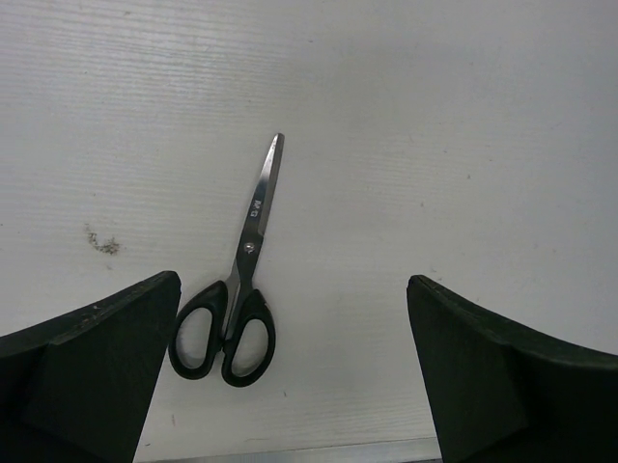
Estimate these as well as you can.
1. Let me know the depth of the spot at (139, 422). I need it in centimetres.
11.6
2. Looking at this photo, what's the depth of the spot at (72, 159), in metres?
0.206
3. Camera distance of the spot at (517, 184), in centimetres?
26.6
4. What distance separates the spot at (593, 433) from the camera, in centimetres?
5.7
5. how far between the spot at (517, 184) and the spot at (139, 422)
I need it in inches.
10.6
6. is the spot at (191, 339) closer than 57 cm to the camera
yes
